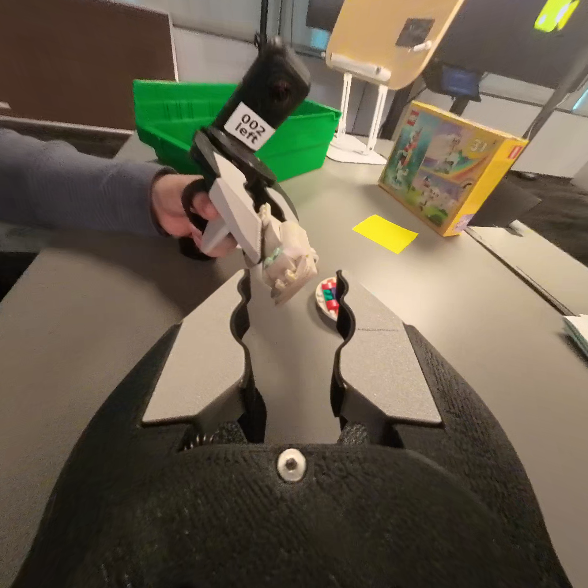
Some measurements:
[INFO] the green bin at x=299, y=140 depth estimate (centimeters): 41.6
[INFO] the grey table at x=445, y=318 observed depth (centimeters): 27.0
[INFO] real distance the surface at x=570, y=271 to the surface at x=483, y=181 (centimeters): 21.7
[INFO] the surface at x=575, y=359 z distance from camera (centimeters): 25.8
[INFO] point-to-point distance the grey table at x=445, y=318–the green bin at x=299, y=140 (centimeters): 35.7
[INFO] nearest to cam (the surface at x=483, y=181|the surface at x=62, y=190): surface at x=62, y=190
